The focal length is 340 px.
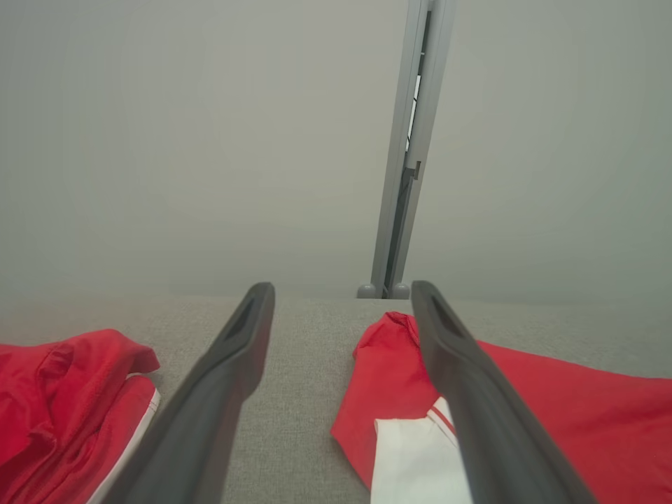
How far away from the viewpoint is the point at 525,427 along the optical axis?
0.058 m

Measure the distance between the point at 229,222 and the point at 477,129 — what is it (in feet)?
1.621

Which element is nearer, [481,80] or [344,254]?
[481,80]

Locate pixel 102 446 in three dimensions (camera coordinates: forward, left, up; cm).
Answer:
(19.4, 13.6, -11.3)

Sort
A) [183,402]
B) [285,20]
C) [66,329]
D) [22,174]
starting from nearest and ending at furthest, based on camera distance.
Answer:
[183,402], [66,329], [285,20], [22,174]

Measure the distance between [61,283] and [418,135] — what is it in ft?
2.543

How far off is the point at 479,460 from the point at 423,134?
0.636 meters

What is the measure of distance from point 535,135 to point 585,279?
363 millimetres

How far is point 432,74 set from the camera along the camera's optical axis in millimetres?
587

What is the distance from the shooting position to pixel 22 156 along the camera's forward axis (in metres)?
0.604

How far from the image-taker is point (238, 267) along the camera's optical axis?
0.709 metres

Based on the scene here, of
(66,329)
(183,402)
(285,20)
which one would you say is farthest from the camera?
(285,20)

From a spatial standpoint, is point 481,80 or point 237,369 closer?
point 237,369

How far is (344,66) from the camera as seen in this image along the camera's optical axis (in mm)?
568

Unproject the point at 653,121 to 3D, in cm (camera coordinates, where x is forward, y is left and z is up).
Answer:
(61.0, -59.6, 24.7)

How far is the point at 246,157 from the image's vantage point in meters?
0.621

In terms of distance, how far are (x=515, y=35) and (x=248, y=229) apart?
1.891ft

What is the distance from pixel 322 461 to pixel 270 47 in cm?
57.8

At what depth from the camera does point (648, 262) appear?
2.391 feet

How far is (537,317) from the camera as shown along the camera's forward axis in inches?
16.80

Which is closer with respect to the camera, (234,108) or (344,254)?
(234,108)

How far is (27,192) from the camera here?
2.068 feet

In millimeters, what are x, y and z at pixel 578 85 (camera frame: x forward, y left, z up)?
(591, -429, 296)
